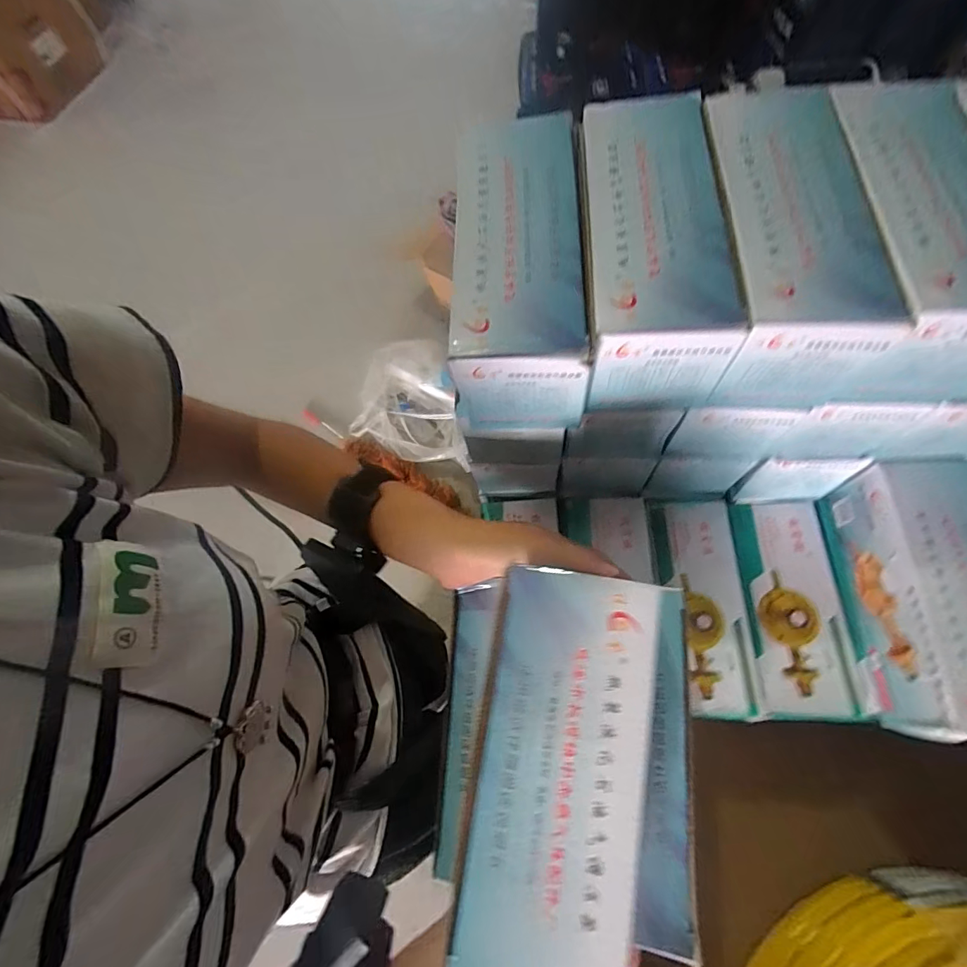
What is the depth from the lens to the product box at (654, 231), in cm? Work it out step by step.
Opposite edges: (664, 95), (672, 407)
Physical size across the view: about 20.1 cm
Apparent size = sqrt((672 - 664)^2 + (407 - 95)^2) = 312 px
Focal length: about 450 px
Depth = focal length * physical size / apparent size = 450 * 20.1 / 312 = 29.0 cm
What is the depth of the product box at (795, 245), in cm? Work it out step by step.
Opposite edges: (801, 87), (809, 406)
Physical size across the view: about 20.1 cm
Apparent size = sqrt((809 - 801)^2 + (406 - 87)^2) = 319 px
Depth = focal length * physical size / apparent size = 450 * 20.1 / 319 = 28.4 cm
